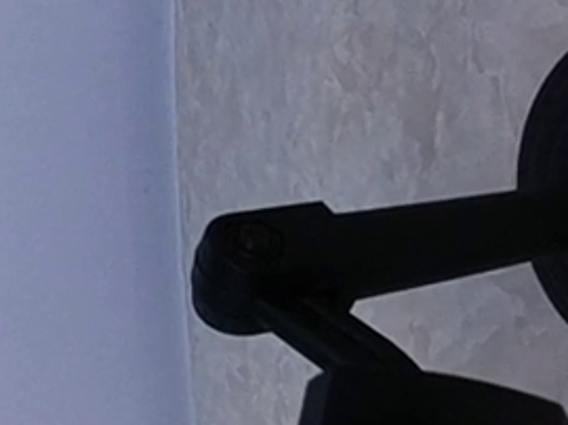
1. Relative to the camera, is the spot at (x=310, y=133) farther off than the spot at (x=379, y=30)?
yes
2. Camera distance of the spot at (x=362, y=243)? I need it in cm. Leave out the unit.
13.7
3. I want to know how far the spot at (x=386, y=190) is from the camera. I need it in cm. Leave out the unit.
33.2
